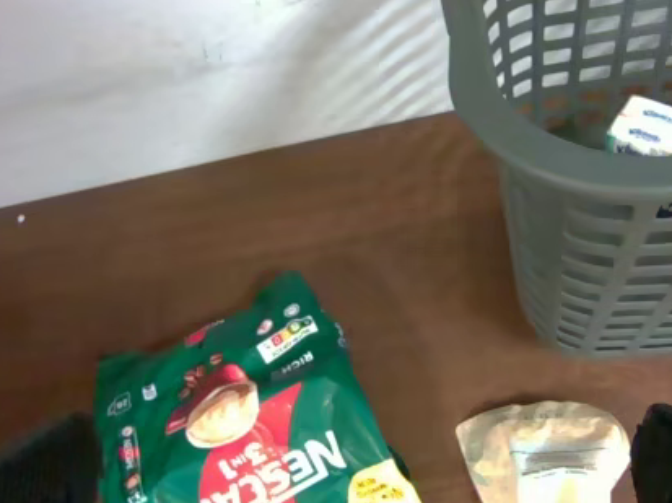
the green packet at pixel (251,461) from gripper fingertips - 303 mm
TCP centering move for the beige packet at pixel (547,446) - 114 mm right and 203 mm down
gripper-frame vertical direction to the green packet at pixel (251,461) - down
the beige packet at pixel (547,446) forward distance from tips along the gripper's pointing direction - 192 mm
